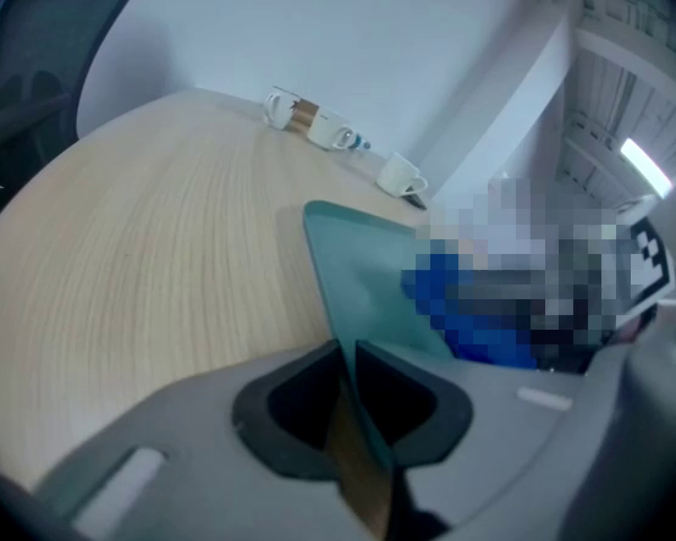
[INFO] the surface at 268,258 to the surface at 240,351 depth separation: 46 mm
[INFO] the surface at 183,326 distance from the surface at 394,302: 157 mm
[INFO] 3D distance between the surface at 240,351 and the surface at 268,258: 69 mm
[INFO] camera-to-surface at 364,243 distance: 206 mm
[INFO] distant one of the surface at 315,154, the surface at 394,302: the surface at 315,154
